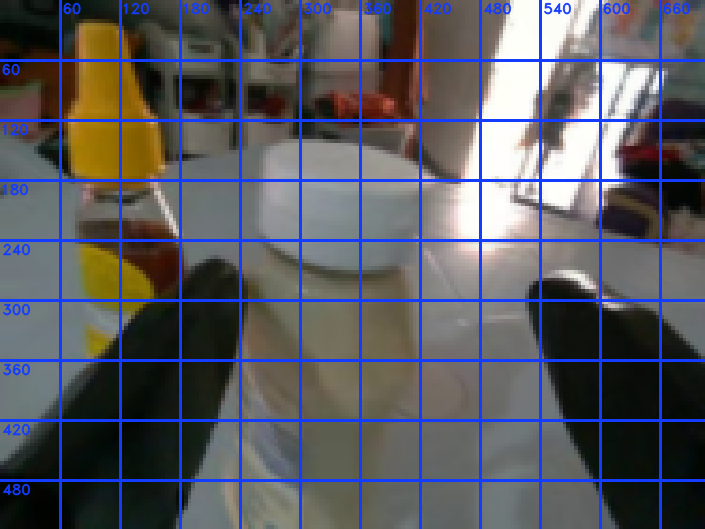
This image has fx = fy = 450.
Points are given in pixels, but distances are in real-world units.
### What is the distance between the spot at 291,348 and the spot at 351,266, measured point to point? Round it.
0.03 metres.

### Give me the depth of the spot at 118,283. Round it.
0.17 metres.

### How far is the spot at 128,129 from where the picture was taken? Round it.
0.16 metres.

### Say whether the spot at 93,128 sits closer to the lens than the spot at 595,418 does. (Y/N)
N.

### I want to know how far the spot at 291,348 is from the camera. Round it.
0.10 metres.

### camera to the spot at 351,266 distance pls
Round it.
0.09 metres.

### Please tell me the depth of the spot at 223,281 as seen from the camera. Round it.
0.09 metres.

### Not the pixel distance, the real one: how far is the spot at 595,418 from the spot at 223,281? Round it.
0.07 metres.

